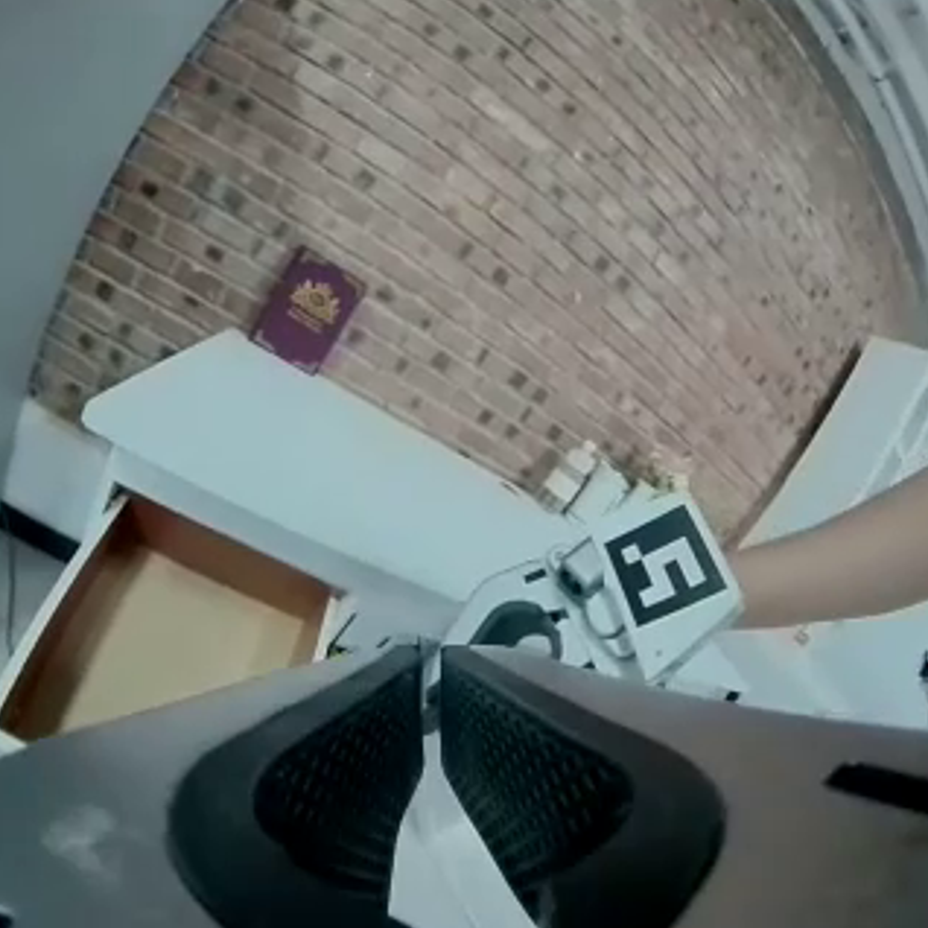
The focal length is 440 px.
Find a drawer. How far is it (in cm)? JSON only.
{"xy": [161, 608], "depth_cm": 48.8}
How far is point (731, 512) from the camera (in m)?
1.419
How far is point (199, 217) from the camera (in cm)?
78.9
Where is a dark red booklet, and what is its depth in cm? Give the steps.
Location: (316, 296)
Endpoints: (275, 292), (340, 330)
Size in the image = sqrt((340 - 275)^2 + (330 - 292)^2) = 75 px
Actual size: about 15.4 cm
Depth = focal length * actual size / size in the image = 440 * 15.4 / 75 = 90.3 cm
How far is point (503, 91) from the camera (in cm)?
80.7
